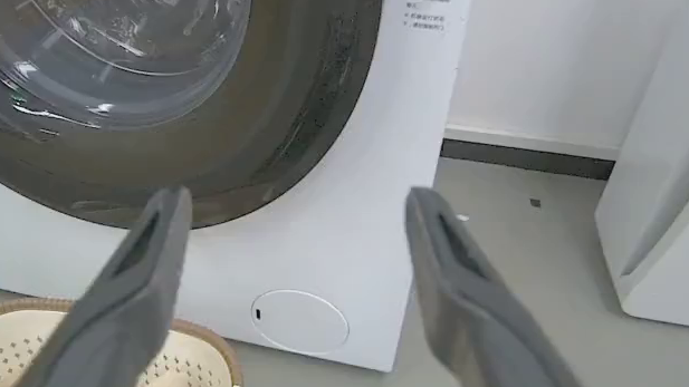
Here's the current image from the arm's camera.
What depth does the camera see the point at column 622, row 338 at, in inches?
Roughly 30.5 inches.
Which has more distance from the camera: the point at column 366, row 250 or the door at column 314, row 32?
I think the point at column 366, row 250.
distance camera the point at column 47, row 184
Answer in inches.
Close to 20.2 inches.
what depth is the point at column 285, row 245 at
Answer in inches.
It's 22.1 inches away.
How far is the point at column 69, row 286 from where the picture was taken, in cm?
Estimated at 66.3 centimetres.
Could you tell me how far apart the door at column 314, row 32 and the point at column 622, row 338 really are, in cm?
Somewhere around 63.3 centimetres.
